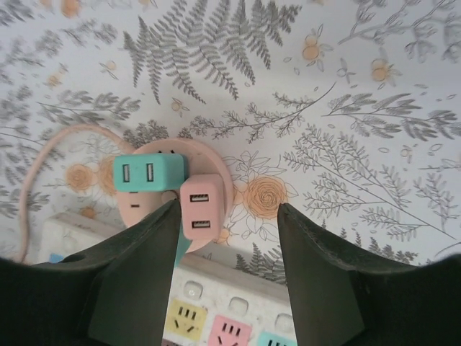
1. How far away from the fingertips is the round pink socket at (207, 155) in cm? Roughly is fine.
9
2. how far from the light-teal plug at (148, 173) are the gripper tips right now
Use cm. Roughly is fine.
7
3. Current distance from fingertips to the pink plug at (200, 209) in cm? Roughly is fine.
4
